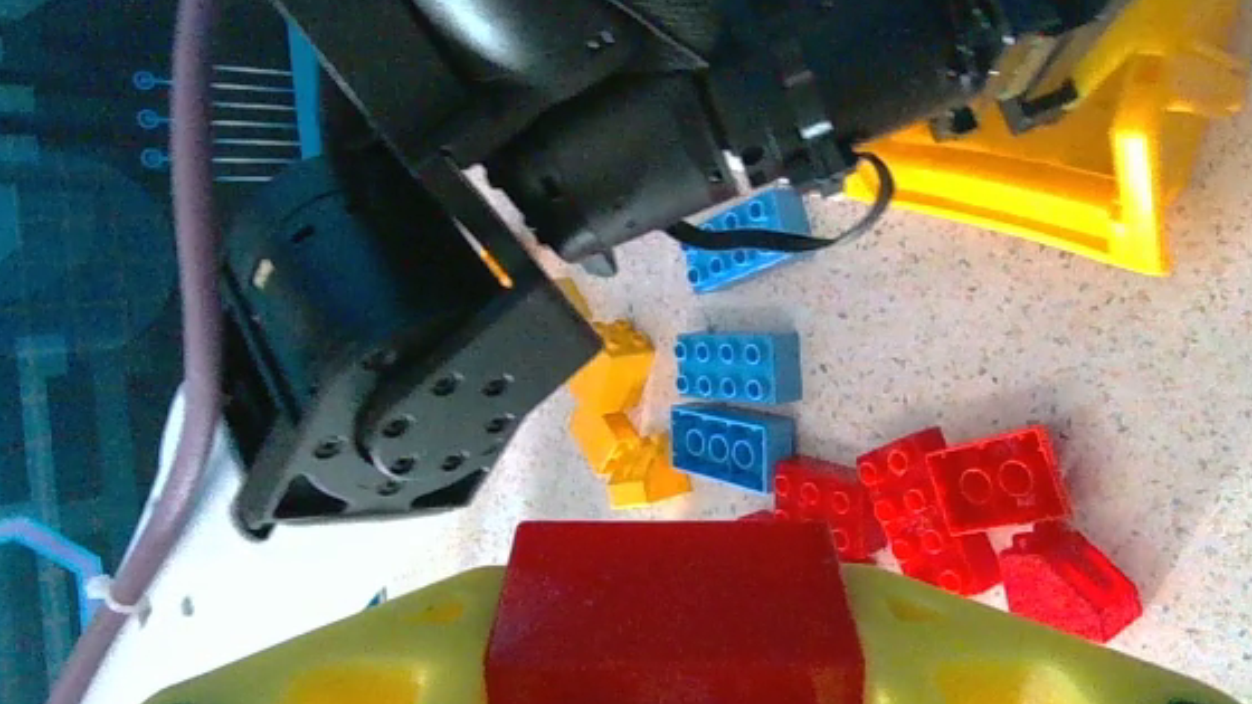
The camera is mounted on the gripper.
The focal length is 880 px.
The arm must reach the small red plastic brick @ (996, 479), starting from the red lego @ (676, 662); which direction across the image is that, right or left?
Right.
Reading the objects left to right like words in a sentence, does the small red plastic brick @ (996, 479) come before or after the red lego @ (676, 662)?
After.
To make 'the red lego @ (676, 662) is ___ the camera than the small red plastic brick @ (996, 479)' false, which would you put in the blank, farther from or closer to?
Farther from.
